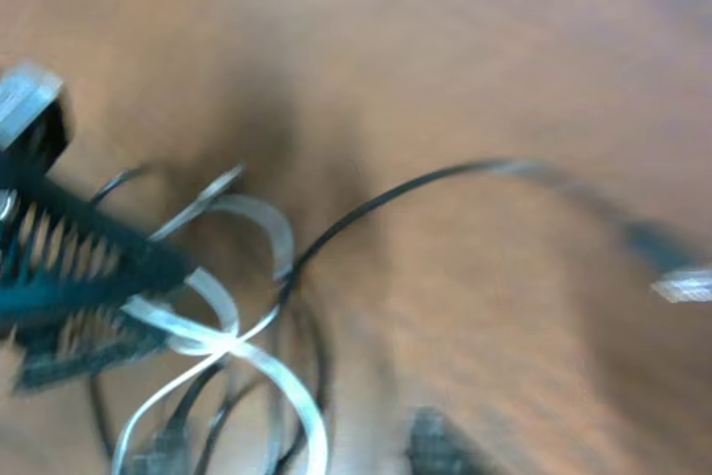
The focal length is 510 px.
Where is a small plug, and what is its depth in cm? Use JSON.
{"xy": [693, 281], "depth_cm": 21.9}
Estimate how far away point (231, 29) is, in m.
0.406
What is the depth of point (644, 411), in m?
0.210
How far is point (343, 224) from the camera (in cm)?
30.1
